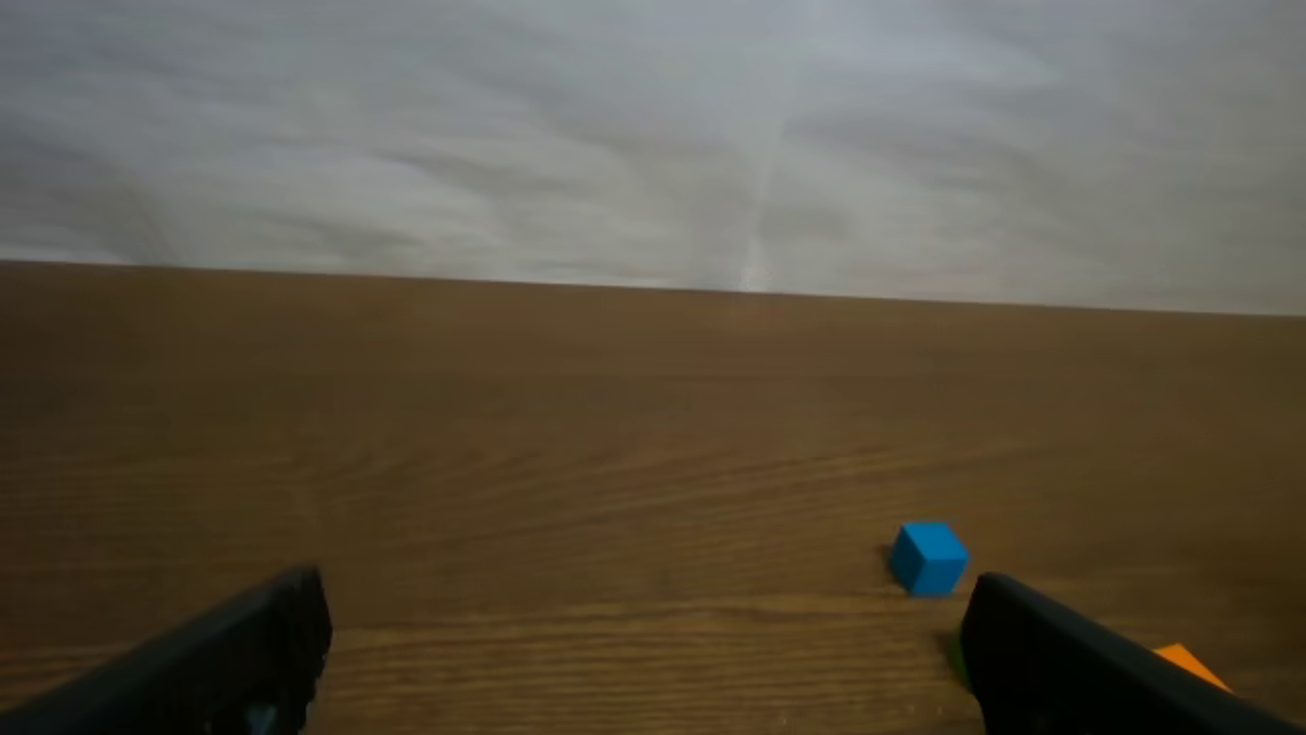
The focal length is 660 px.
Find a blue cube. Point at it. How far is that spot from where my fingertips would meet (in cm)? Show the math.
Where the fingertips would meet: at (640, 614), depth ≈ 9.6 cm
Blue cube: at (929, 556), depth ≈ 33.7 cm
Ahead = object depth − fingertip depth = 33.7 − 9.6 = 24.1 cm
Right of the fingertips ≈ 14.9 cm
Down from the fingertips ≈ 6.0 cm
Straight-line distance = √(ahead² + right² + down²) = √(24.1² + 14.9² + 6.0²) = 29.0 cm
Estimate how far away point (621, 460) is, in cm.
41.8
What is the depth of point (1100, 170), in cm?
68.5
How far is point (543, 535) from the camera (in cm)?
35.2
